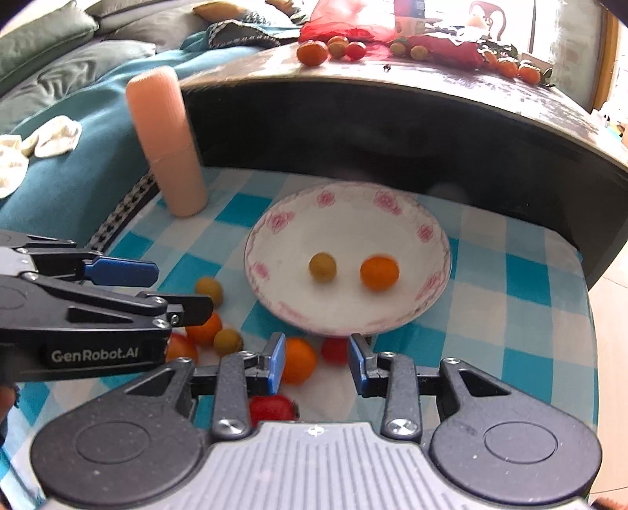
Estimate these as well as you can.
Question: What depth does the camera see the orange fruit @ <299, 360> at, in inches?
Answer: 8 inches or so.

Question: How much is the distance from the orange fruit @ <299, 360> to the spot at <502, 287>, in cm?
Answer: They're about 21 centimetres apart.

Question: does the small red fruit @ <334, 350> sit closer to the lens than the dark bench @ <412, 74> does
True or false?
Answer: True.

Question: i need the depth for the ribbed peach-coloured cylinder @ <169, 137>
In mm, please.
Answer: The camera is 262 millimetres from the ribbed peach-coloured cylinder @ <169, 137>.

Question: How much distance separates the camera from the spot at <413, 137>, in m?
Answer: 0.27 metres, roughly.

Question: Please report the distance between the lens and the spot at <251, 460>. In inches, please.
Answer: 2 inches from the camera.

